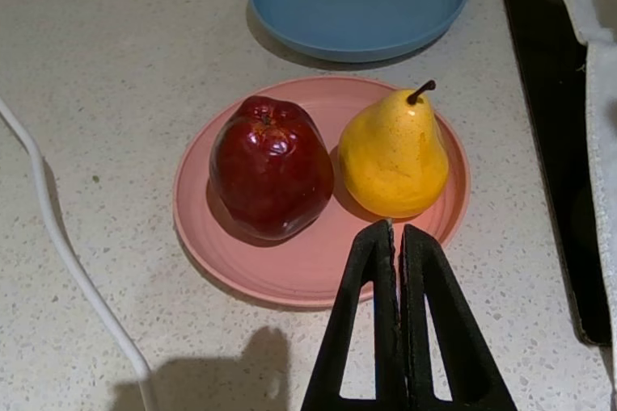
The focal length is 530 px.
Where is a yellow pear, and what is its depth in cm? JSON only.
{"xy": [394, 155], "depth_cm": 29.7}
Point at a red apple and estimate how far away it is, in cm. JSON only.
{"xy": [268, 168], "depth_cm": 28.2}
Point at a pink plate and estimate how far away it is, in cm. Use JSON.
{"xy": [305, 266], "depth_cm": 32.9}
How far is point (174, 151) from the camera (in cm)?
39.5
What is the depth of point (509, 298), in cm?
32.1
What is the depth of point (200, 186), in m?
0.357
